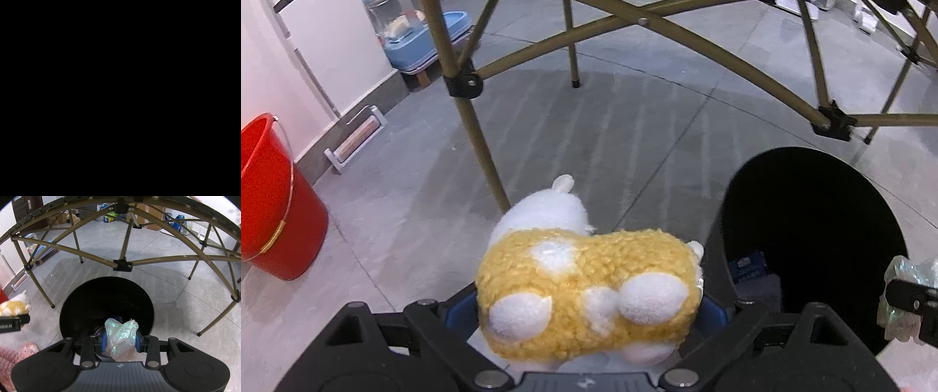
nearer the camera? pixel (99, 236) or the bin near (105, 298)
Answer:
The bin near (105, 298)
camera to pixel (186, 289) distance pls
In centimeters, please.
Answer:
64.1 cm
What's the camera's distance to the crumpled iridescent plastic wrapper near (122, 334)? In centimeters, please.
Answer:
11.8 cm
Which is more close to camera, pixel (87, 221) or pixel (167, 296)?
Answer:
Pixel (87, 221)
